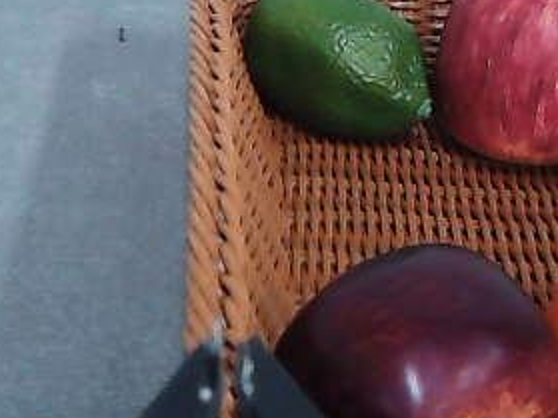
the point at (305, 175) camera depth: 35.2 cm
the point at (177, 27) camera depth: 47.3 cm
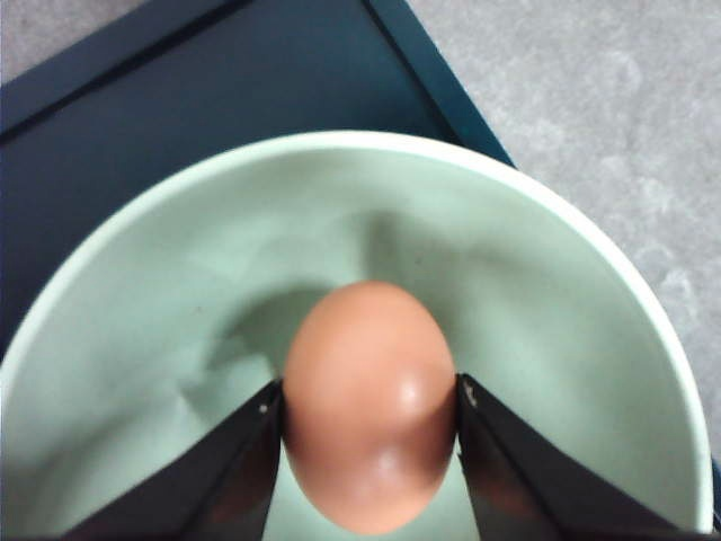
the point at (136, 399) camera depth: 12.4 cm
the point at (644, 50) camera depth: 16.8 cm
